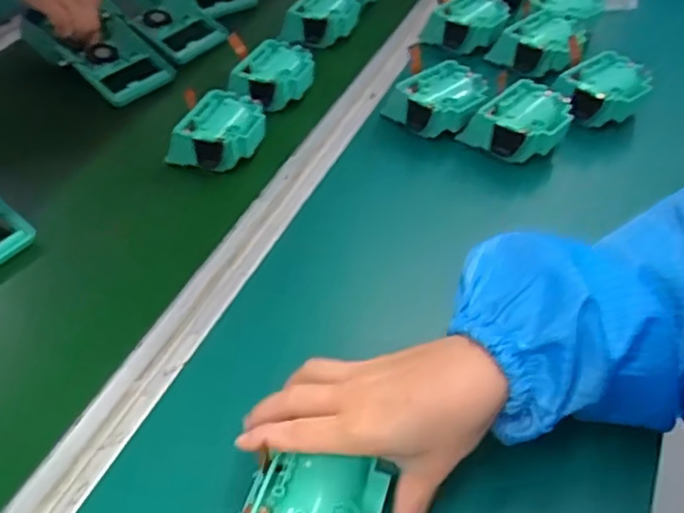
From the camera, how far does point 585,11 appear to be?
0.735 meters

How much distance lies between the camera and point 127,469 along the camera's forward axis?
43.7cm

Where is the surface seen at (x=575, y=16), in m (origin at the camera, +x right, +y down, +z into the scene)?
(0.246, -0.253, 0.720)

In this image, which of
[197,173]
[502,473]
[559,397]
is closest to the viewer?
[559,397]

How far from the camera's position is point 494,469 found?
1.358ft

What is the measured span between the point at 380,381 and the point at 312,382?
0.141ft

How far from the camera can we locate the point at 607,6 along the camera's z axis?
2.524 ft

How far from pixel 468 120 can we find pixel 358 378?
0.335 meters

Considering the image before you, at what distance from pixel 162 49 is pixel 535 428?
1.958 ft

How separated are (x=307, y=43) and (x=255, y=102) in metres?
0.162

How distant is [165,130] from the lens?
2.146 ft

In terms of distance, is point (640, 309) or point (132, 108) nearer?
point (640, 309)

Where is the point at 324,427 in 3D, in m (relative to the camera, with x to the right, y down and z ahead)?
(-0.009, 0.089, 0.343)

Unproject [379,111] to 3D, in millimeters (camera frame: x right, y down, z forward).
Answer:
(36, -140, 649)

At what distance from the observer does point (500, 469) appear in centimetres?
41.4

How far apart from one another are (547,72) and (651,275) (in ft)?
1.223

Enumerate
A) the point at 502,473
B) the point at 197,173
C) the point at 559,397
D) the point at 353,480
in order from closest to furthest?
1. the point at 559,397
2. the point at 353,480
3. the point at 502,473
4. the point at 197,173

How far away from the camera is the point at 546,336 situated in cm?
32.2

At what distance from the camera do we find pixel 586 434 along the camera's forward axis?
40.9 cm

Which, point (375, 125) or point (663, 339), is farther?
point (375, 125)

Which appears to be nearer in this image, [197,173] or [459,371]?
[459,371]

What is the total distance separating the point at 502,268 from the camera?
0.371 meters

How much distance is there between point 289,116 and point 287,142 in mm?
31
